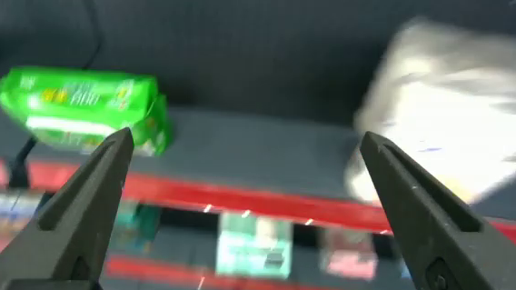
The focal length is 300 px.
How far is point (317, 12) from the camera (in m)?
0.493
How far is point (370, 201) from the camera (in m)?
0.389
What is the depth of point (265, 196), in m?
0.396
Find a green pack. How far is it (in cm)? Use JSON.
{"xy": [73, 106], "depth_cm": 34.7}
